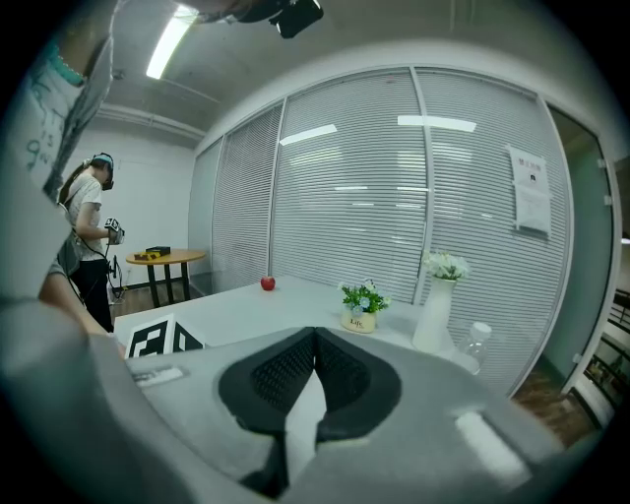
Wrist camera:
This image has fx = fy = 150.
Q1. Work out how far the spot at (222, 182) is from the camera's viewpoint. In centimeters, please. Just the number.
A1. 157.1

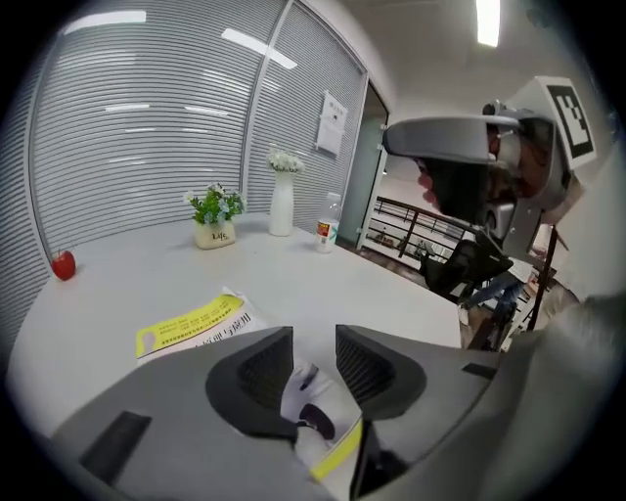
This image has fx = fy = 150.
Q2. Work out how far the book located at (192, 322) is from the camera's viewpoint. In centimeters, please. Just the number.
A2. 16.7

